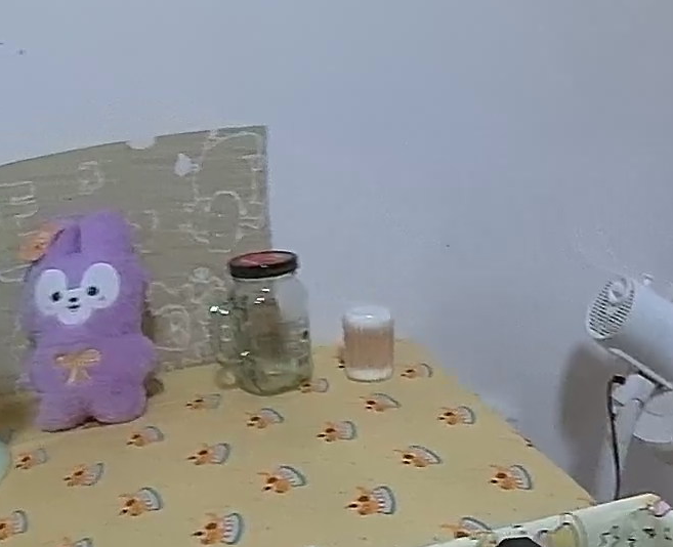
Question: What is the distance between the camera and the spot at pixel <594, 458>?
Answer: 989 mm.

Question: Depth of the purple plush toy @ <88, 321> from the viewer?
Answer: 596 mm.

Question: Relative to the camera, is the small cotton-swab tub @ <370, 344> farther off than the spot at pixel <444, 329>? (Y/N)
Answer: N.

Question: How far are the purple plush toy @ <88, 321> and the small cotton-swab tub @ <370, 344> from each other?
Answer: 294 mm.

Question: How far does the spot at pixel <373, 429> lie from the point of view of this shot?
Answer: 563 mm.

